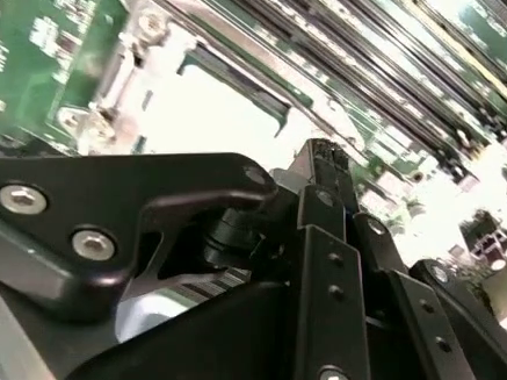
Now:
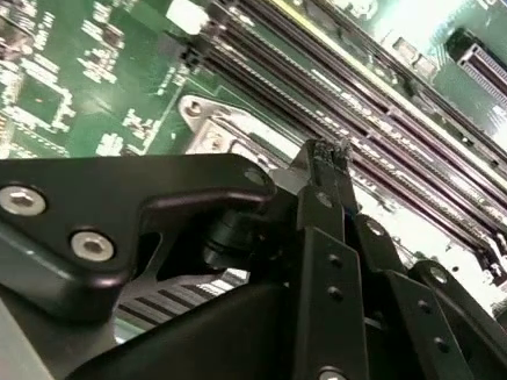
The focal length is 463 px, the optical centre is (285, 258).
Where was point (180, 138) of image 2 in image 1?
[117, 23]
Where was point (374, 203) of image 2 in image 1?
[325, 98]
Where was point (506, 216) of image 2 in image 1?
[467, 110]
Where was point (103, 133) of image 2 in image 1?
[36, 17]
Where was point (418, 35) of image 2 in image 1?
out of view
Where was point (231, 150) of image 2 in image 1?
[168, 30]
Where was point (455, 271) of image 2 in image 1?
[417, 179]
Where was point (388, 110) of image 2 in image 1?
out of view
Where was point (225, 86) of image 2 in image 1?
out of view
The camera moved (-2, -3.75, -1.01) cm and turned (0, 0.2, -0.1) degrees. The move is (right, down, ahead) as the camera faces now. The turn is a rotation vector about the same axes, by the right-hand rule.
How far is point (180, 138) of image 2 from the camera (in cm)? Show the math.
Same point in image 1: (117, 23)
Lens distortion: small
Without the rotation = (117, 23) rotated by (0, -0.2, 0.1) degrees = (116, 22)
Disparity in y = 22 − 138 = -116 px
Pixels from centre = 22 − 258 = -236 px
Depth = (focal length × move down − pixels from centre × move ahead) ÷ disparity = (463 × (-3.75) − (-236) × (-1.01)) ÷ (-116) = (-1736.25 − 238.36) ÷ (-116) = -1974.61 ÷ (-116) = 17.0 cm
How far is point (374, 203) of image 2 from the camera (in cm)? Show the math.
Same point in image 1: (325, 98)
Lens distortion: small
Without the rotation = (325, 98) rotated by (0, -0.2, 0.1) degrees = (324, 98)
Disparity in y = 98 − 203 = -105 px
Pixels from centre = 98 − 258 = -160 px
Depth = (focal length × move down − pixels from centre × move ahead) ÷ disparity = (463 × (-3.75) − (-160) × (-1.01)) ÷ (-105) = (-1736.25 − 161.6) ÷ (-105) = -1897.85 ÷ (-105) = 18.1 cm
